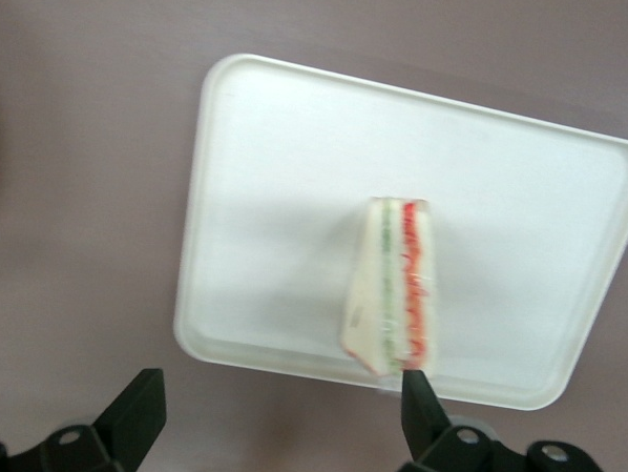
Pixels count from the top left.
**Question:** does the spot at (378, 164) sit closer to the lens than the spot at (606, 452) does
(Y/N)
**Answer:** Y

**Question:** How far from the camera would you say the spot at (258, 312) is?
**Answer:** roughly 37 centimetres

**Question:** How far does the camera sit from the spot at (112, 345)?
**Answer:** roughly 38 centimetres

